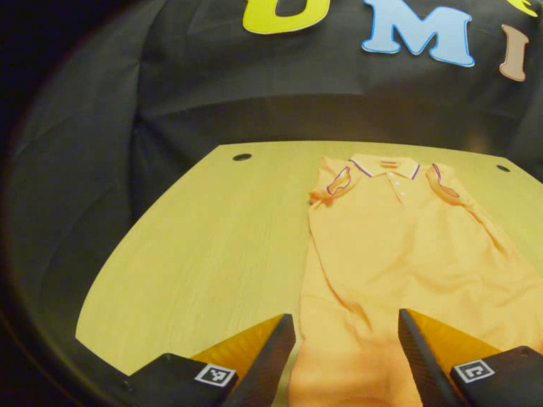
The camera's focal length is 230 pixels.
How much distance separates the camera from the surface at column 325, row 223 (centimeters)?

36.3

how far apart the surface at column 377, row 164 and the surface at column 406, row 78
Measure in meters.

0.356

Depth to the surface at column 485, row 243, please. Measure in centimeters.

24.0

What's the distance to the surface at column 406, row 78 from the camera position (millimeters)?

509

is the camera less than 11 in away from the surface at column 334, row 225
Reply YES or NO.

NO

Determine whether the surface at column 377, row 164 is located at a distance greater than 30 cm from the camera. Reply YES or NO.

YES

